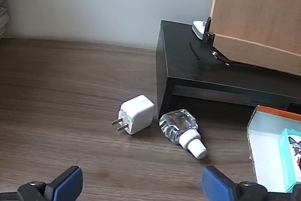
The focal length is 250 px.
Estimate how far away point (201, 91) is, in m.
0.399
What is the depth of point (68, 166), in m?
0.288
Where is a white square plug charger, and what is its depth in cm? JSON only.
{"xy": [136, 114], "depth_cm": 31.5}
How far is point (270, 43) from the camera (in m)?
0.356
